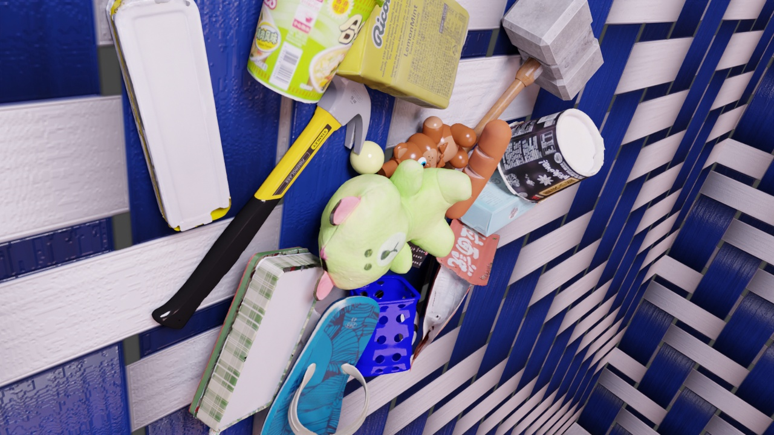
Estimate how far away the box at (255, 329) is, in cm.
63.5
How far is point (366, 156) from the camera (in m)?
0.628
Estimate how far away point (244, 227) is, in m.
0.562
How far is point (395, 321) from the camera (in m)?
0.848
